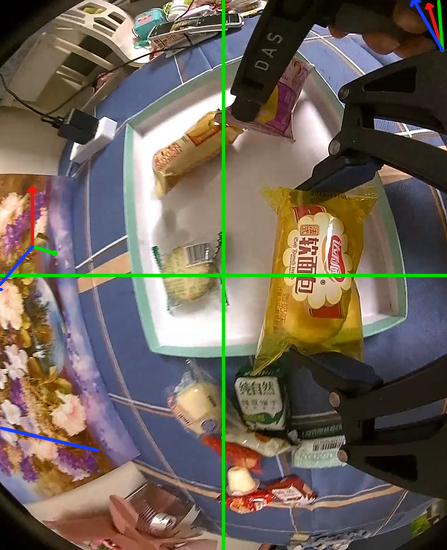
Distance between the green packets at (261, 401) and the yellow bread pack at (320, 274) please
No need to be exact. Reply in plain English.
About 0.14m apart.
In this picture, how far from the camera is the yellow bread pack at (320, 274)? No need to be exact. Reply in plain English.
0.08m from the camera.
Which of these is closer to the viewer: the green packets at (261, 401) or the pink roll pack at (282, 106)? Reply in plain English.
The nearer one is the pink roll pack.
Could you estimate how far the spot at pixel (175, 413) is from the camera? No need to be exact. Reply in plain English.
Somewhere near 0.18m.
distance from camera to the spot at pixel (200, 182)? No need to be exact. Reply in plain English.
That's 0.20m.
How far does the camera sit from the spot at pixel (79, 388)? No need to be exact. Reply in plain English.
About 0.25m.
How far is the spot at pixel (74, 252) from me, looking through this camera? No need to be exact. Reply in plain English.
The spot at pixel (74, 252) sits about 0.30m away.
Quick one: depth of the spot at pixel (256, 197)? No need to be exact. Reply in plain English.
0.18m, roughly.
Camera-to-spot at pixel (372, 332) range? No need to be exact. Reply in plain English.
The camera is 0.12m from the spot at pixel (372, 332).
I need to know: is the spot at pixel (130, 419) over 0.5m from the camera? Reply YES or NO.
NO
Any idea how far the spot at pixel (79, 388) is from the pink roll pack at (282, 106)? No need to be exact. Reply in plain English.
It's about 0.46m.
